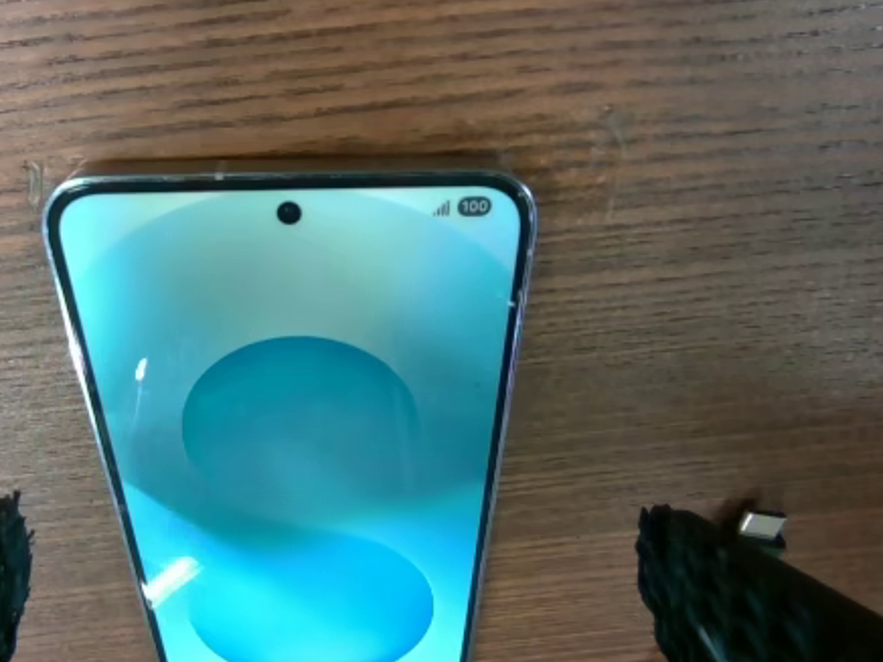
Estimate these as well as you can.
In the left-right direction, the phone @ (294, 298) is displaced from the claw by 0.007m left.
In the gripper frame, the vertical correction needed to align with the phone @ (294, 298) is 0.029m up.
Depth-wise, along the approach, the phone @ (294, 298) lies in front of the fingers by 0.020m.
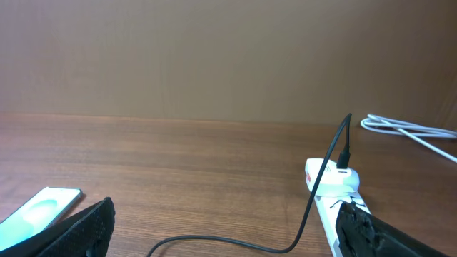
In the left-right direction, the phone @ (50, 203) is displaced from the claw by 0.263m left.
Depth-wise, along the approach, the phone @ (50, 203) lies in front of the fingers by 0.190m.
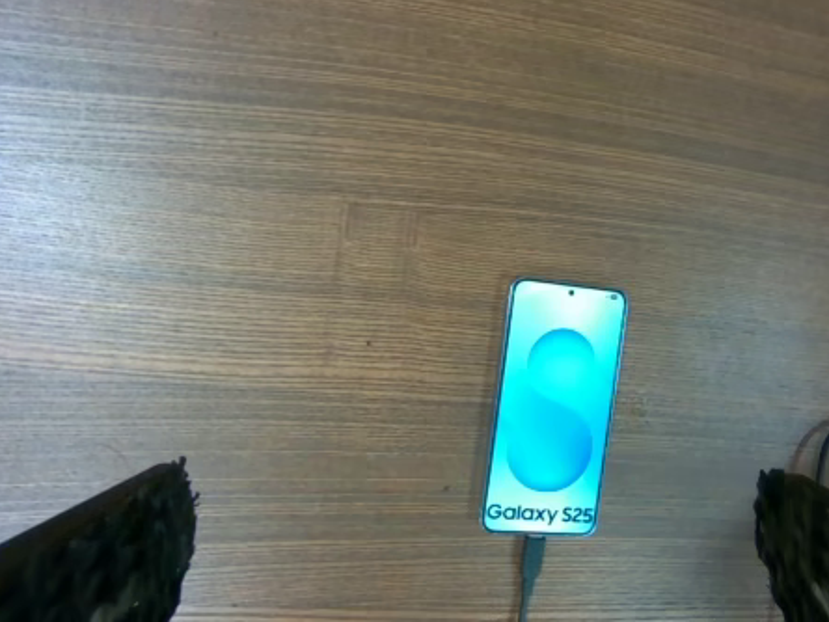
In the left-right direction, the phone @ (567, 317) is displaced from the claw by 0.045m right.
Depth-wise, along the approach, the phone @ (567, 317) lies in front of the fingers by 0.231m.
